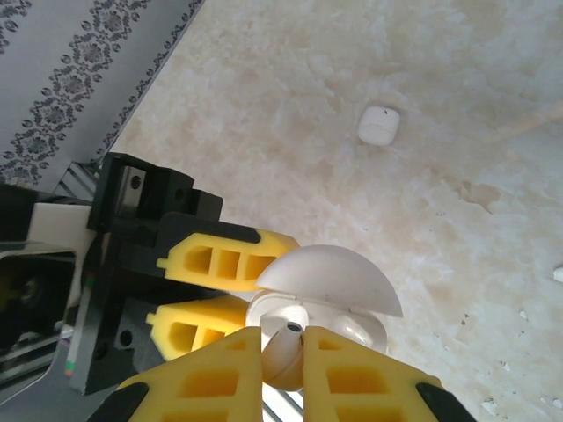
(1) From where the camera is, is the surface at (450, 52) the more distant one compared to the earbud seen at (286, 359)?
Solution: yes
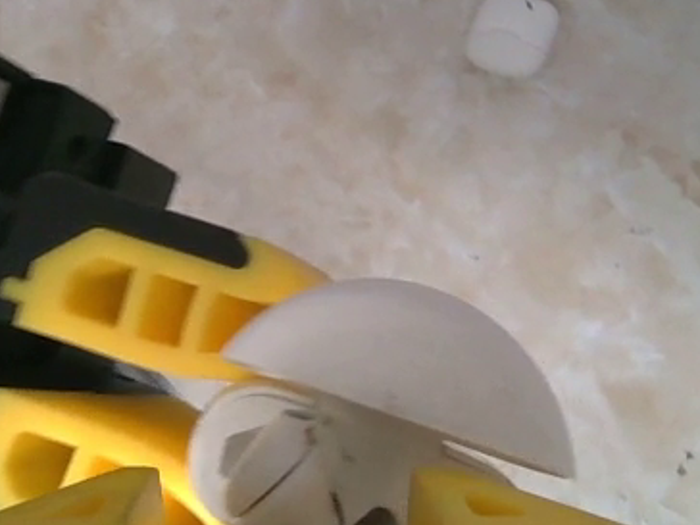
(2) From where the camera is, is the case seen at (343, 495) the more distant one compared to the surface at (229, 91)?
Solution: no
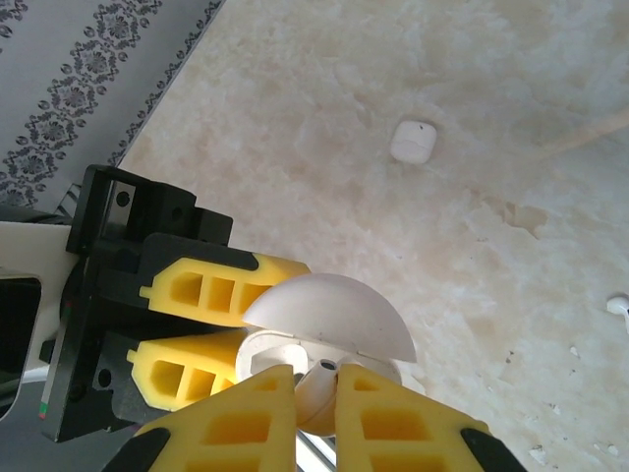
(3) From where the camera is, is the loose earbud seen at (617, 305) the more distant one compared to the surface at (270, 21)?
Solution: no
